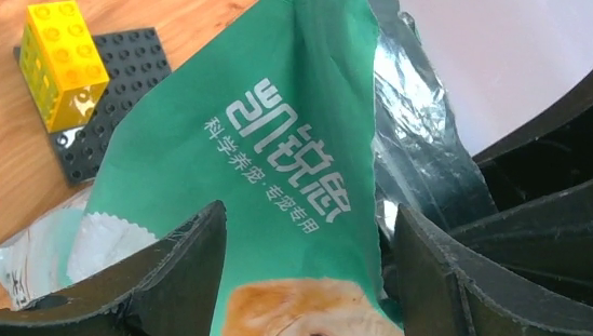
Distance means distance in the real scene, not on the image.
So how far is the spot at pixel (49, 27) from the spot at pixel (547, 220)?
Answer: 328 millimetres.
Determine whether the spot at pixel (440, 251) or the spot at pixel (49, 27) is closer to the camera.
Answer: The spot at pixel (440, 251).
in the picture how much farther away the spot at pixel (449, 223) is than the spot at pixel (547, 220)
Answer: 26 millimetres.
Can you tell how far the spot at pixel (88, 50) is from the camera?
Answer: 332 millimetres.
